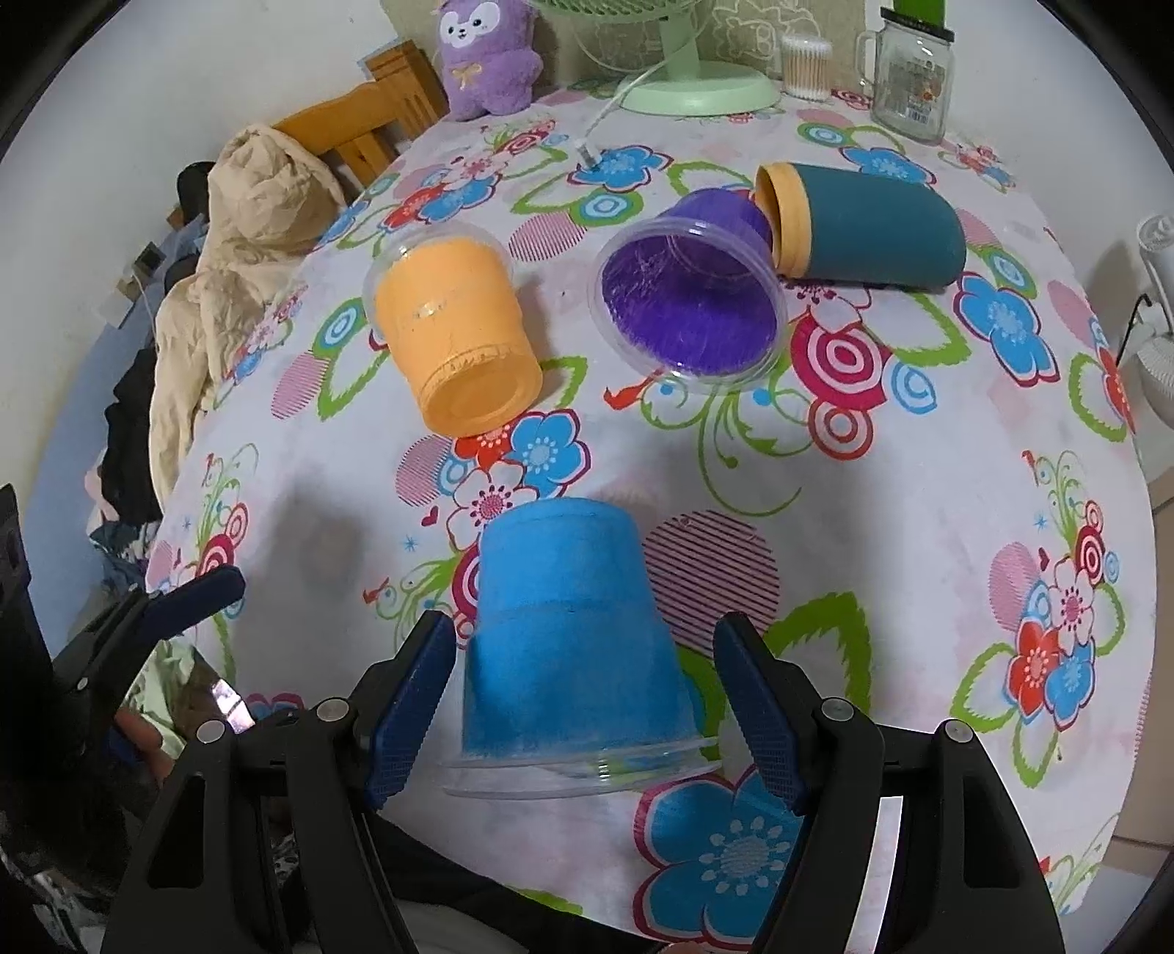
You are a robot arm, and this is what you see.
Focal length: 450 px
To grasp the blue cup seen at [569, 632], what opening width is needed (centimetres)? Roughly 5.0 cm
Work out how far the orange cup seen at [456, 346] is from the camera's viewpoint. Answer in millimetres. Roughly 159 mm
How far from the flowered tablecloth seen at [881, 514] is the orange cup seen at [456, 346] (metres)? Roughly 0.176 m
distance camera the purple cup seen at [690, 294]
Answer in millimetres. Roughly 196 mm
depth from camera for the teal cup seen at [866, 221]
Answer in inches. Roughly 5.8 in
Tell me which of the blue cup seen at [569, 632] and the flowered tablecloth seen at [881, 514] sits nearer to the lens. The blue cup
